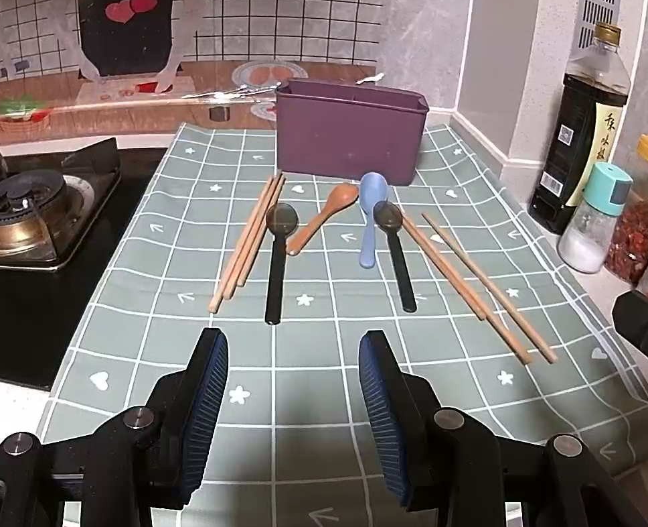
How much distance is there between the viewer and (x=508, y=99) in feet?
1.583

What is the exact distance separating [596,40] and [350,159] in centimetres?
34.9

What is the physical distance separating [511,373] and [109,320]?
1.050ft

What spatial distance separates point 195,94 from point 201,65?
51 mm

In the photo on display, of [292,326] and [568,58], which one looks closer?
[292,326]

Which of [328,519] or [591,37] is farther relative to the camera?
[591,37]

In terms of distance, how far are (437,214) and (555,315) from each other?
0.192 metres

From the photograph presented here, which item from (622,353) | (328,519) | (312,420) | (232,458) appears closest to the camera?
(328,519)

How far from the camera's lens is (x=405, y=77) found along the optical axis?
24.06 inches

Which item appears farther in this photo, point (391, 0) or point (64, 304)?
point (391, 0)

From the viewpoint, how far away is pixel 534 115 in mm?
463

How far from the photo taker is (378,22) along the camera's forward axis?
551 mm

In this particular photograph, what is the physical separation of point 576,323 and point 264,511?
31.1cm

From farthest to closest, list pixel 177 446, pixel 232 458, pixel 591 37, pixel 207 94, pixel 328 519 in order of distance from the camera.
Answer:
pixel 207 94 > pixel 591 37 > pixel 232 458 > pixel 328 519 > pixel 177 446

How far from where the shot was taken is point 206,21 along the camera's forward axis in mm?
523

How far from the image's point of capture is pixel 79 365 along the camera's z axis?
0.253 meters

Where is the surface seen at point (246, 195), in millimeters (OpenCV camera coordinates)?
(-91, -79, 474)

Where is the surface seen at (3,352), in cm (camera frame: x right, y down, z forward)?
(-25.2, 7.7, 25.0)

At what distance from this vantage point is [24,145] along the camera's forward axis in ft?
1.848

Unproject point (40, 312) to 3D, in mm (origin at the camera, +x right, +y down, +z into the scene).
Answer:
(-241, 47, 291)

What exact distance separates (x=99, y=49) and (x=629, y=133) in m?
0.831

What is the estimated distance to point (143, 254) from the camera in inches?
14.32

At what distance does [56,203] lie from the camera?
15.02 inches
